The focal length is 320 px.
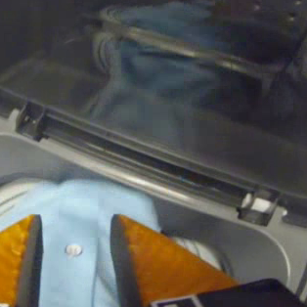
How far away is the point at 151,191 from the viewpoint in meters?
0.279

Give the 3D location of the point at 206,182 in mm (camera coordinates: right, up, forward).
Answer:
(48, -30, 282)

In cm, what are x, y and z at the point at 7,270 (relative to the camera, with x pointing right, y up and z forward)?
(-4.6, -4.8, 9.6)

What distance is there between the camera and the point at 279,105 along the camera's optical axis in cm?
20.4

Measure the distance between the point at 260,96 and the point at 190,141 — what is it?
7.7 centimetres

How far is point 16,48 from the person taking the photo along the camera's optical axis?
0.221m

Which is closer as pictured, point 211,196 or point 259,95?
point 259,95

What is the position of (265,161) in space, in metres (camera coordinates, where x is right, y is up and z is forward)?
(0.091, -0.010, 0.249)

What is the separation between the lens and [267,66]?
17.6 centimetres

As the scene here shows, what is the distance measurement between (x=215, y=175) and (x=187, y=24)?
155mm

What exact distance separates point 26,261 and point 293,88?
182 mm

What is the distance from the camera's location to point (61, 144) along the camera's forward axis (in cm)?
28.8

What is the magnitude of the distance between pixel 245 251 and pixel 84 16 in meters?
0.266

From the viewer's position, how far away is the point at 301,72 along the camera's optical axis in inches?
6.98

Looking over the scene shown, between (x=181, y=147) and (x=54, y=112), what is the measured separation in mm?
116

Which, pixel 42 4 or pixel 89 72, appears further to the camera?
pixel 89 72

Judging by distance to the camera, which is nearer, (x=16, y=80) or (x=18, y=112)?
(x=16, y=80)

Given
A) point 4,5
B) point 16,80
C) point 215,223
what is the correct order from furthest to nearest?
point 215,223 → point 16,80 → point 4,5

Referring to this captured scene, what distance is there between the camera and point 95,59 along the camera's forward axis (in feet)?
0.702

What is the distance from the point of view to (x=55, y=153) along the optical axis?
0.279 metres

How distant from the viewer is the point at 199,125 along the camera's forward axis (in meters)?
0.244

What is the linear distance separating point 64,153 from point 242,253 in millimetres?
201

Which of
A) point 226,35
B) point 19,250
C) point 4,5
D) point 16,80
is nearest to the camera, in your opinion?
point 19,250
